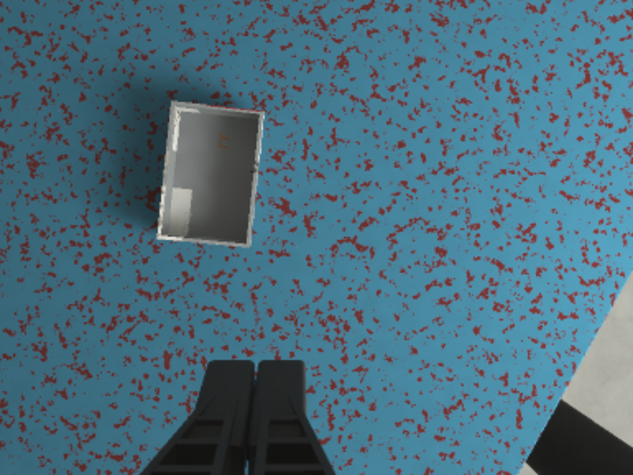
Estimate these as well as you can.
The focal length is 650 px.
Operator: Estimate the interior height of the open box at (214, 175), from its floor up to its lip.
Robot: Approx. 26 millimeters
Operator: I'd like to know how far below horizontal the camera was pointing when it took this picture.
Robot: Approx. 85°
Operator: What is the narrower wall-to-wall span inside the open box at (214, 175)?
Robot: Approx. 47 millimeters
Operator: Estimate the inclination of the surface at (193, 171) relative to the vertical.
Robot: Approx. 90°
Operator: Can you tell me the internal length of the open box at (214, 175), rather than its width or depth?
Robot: Approx. 73 millimeters
